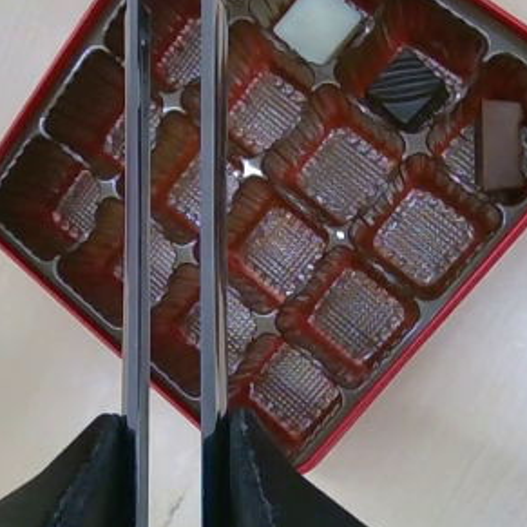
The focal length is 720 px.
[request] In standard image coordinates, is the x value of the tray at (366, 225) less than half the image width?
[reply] no
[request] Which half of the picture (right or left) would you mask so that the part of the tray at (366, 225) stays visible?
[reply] left
